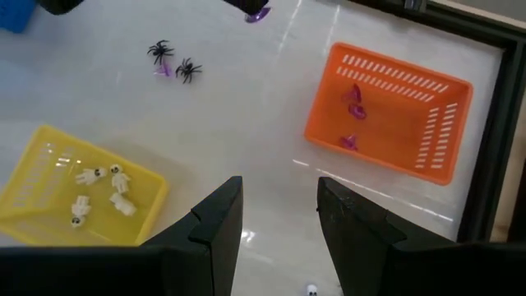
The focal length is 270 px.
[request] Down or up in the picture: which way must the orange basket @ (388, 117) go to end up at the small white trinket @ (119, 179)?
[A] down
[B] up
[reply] A
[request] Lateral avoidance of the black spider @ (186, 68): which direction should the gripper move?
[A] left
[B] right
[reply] B
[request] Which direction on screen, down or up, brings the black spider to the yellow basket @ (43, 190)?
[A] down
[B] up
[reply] A
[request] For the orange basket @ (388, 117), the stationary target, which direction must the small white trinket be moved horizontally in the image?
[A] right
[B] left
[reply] A
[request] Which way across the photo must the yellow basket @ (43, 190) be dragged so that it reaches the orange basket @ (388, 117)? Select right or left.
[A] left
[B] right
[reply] B
